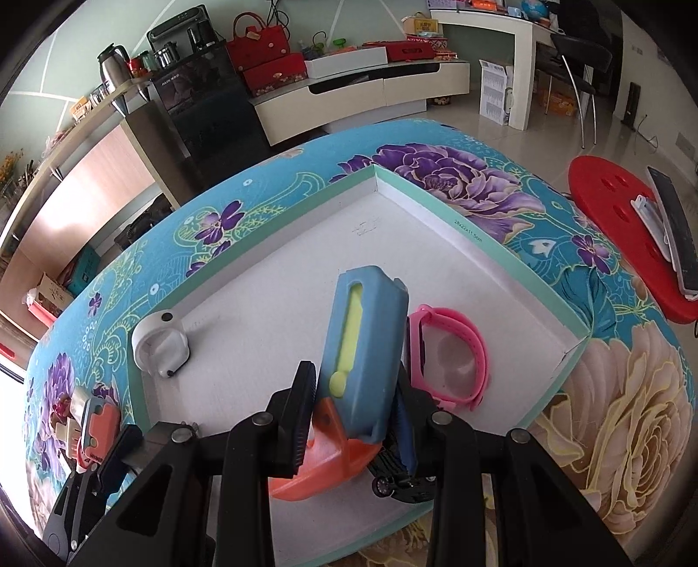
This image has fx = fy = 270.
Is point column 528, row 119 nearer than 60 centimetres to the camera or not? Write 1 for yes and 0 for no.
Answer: 0
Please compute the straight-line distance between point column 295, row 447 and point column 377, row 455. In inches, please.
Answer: Approximately 1.9 inches
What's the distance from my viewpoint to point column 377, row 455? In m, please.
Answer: Approximately 0.099 metres
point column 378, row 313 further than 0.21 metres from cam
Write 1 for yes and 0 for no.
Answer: 0
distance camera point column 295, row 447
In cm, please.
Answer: Approximately 6.9 centimetres
